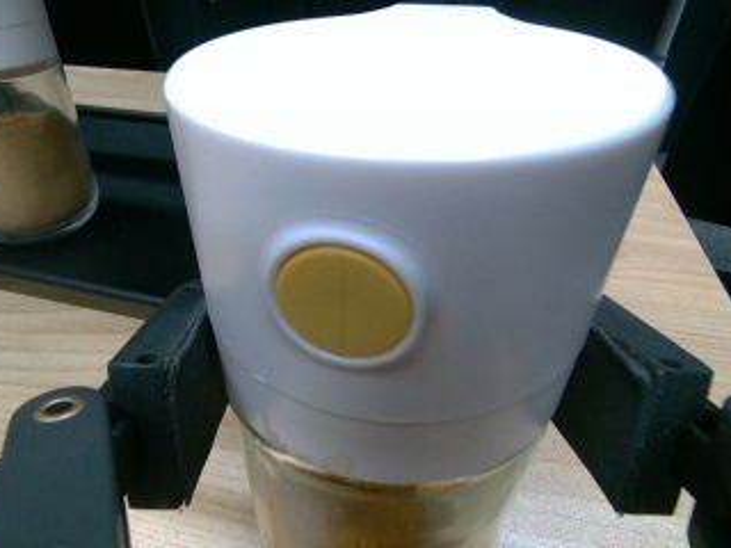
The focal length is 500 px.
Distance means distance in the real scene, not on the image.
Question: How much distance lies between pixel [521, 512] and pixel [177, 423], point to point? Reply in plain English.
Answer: 10.7 centimeters or so.

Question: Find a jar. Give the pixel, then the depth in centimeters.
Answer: [405, 284], 4.5 centimeters

